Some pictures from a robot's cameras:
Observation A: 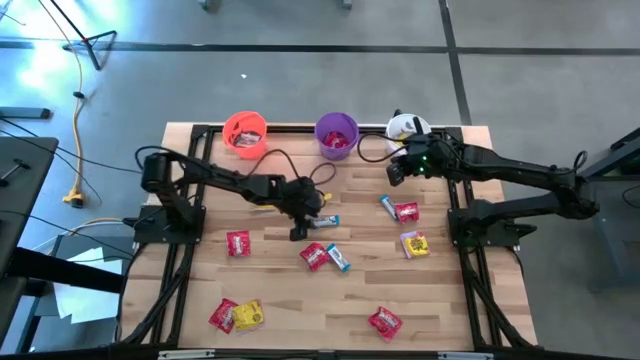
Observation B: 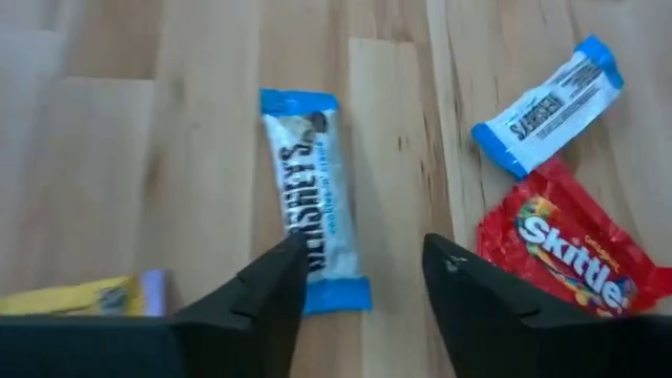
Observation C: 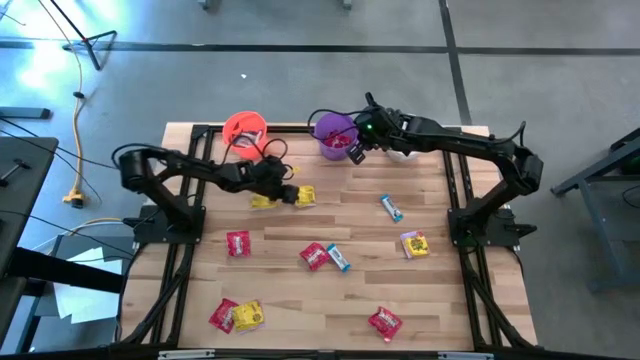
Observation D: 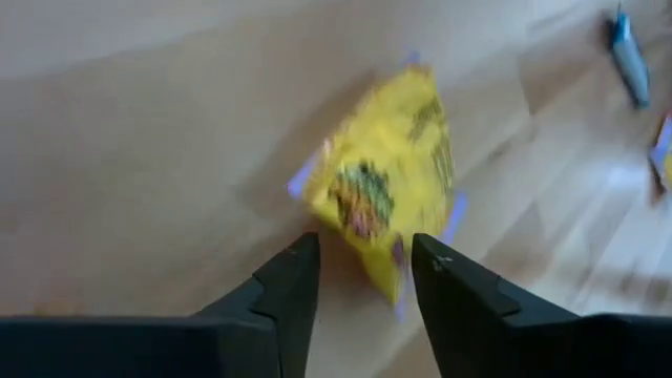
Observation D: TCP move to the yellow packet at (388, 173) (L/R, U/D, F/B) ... Right: 6 mm, then up: 24 mm, then forward: 7 mm
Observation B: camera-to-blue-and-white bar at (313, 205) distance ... 129 mm
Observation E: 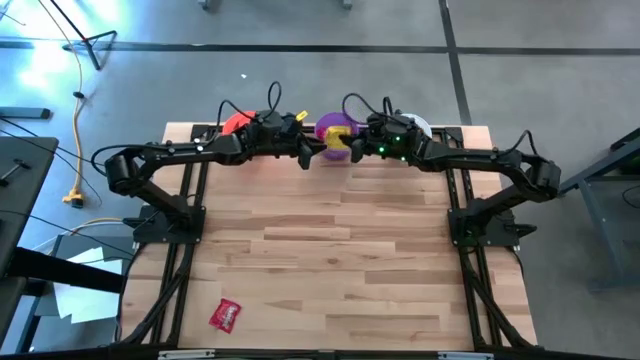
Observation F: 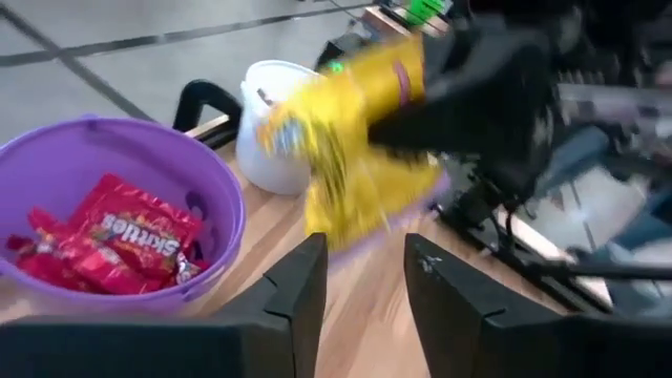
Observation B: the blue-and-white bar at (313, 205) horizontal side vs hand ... Left
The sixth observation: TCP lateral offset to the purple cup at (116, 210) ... Left: 181 mm
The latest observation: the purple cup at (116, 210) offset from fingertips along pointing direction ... 141 mm
